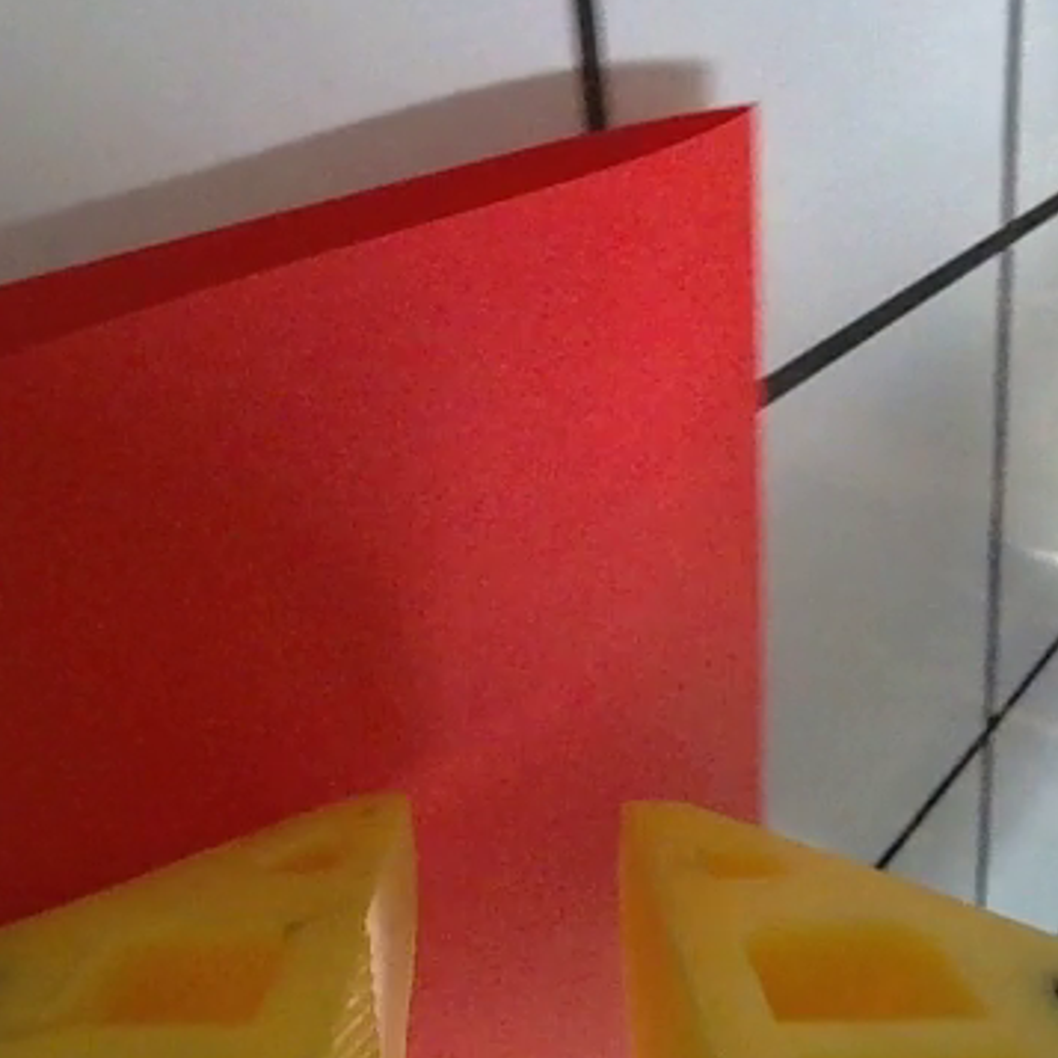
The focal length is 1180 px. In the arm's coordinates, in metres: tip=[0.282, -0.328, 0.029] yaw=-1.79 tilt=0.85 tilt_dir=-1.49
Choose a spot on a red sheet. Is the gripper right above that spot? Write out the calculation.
Red sheet: pixel (297, 511)
Spot straight below the gripper: (393, 789)
Error right in the image ≈ -0.009 m
Error up in the image ≈ 0.028 m
Image right, in the arm's axes = (cos(yaw), sin(yaw)) = (cos(-1.79), sin(-1.79)) = (-0.217, -0.976)
Image up, in the arm's axes = (-sin(yaw), cos(yaw)) = (0.976, -0.217)
Move = error right * image right + error up * image up = -0.009 * (-0.217, -0.976) + 0.028 * (0.976, -0.217) = (0.029, 0.003) m
Target = tip + move = (0.282, -0.328) + (0.029, 0.003) = (0.311, -0.325) m
Length of the move = sqrt(0.029^2 + 0.003^2) = 0.029 m
Lined up (within 0.02 m)? 0.029 >= 0.02, so no
